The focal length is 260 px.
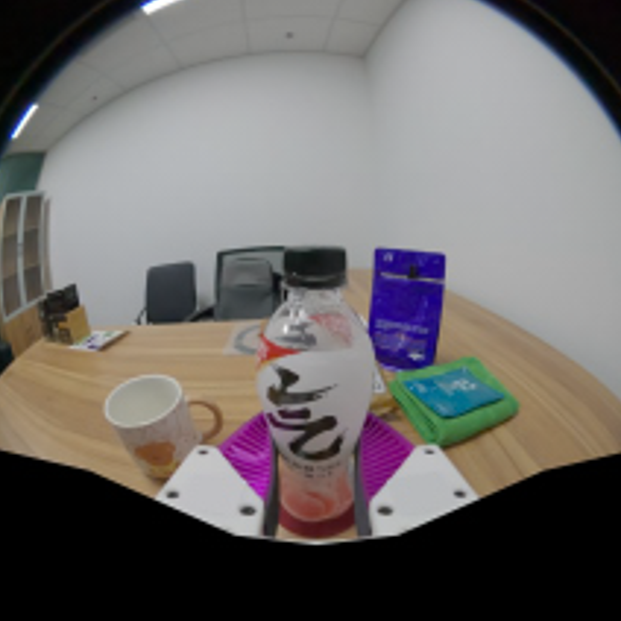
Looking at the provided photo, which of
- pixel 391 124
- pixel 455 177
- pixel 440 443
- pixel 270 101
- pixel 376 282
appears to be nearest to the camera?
pixel 440 443

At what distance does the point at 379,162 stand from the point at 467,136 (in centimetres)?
95.5

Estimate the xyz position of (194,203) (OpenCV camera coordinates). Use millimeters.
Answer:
(-790, -727, 1509)

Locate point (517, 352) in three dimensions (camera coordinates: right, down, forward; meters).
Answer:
(0.433, 0.089, 0.400)

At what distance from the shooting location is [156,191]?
144.3cm

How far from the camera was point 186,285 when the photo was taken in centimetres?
141.4

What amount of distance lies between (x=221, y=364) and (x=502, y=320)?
721 mm

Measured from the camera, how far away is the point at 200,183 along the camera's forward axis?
4.837 ft

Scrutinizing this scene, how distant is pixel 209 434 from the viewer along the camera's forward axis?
23.6 centimetres

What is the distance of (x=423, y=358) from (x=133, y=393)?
0.406 metres

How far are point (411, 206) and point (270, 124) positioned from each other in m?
1.118

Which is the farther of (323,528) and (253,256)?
(253,256)

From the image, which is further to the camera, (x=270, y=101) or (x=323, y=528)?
(x=270, y=101)

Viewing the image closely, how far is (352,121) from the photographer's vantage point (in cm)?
144.2

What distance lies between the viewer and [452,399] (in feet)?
0.856

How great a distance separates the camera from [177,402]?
0.195 meters

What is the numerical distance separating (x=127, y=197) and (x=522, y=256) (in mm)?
2293

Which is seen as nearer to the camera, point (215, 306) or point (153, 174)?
point (215, 306)

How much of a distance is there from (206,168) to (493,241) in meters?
1.703

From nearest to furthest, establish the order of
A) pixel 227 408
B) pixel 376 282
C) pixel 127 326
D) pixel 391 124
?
1. pixel 227 408
2. pixel 376 282
3. pixel 127 326
4. pixel 391 124

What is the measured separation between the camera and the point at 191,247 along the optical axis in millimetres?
1588

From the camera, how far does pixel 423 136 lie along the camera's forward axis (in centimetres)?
91.2

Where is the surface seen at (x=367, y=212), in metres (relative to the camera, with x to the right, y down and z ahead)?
(0.387, -0.672, 1.635)
